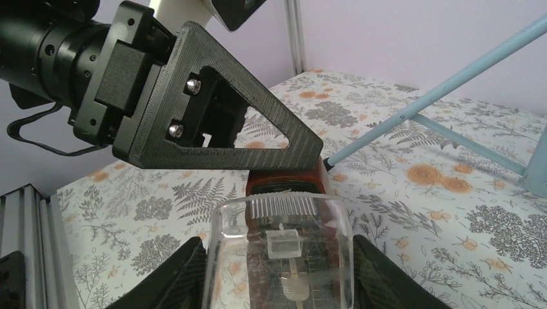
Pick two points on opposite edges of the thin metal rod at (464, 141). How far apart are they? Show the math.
True size ≈ 12.7 cm
Edges: (414, 116), (523, 171)
Size in pixels = √((523 − 414)² + (171 − 116)²) = 122 px
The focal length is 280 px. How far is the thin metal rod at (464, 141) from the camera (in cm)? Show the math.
Distance = focal length × true size ÷ size in pixels = 280 × 12.7 ÷ 122 = 29.1 cm
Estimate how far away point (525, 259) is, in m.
0.277
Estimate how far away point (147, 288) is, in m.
0.062
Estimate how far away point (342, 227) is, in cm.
9.3
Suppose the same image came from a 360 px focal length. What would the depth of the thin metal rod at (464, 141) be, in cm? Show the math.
Distance = focal length × true size ÷ size in pixels = 360 × 12.7 ÷ 122 = 37.5 cm
